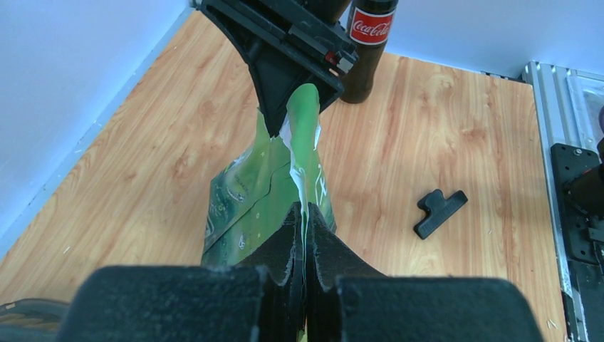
Please compare the surface at (48, 326) and the surface at (199, 135) and say which is nearer to the camera.
the surface at (48, 326)
Please compare the surface at (31, 211) and the surface at (160, 48) and say which is nearer to the camera.
the surface at (31, 211)
The surface at (48, 326) from the surface at (31, 211), distance?
23.2 centimetres
